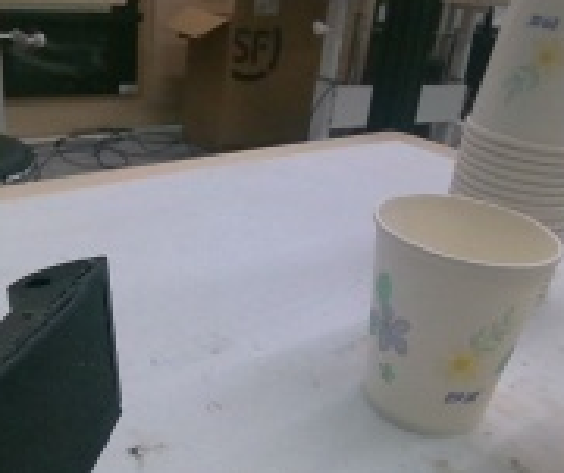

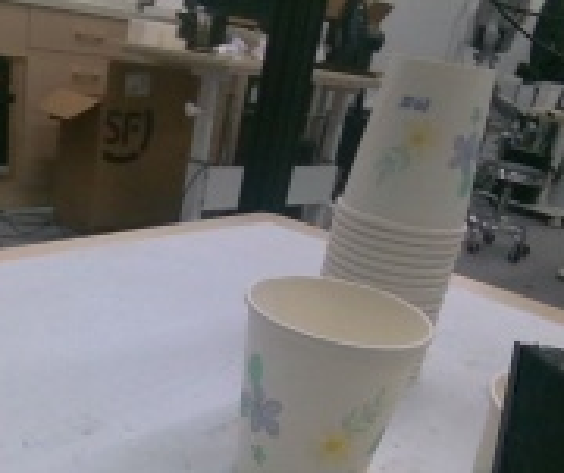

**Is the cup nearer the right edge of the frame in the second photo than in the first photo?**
no

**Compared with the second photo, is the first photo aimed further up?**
no

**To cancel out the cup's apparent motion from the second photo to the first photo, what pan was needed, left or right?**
right

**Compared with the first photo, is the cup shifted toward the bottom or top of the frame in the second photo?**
bottom

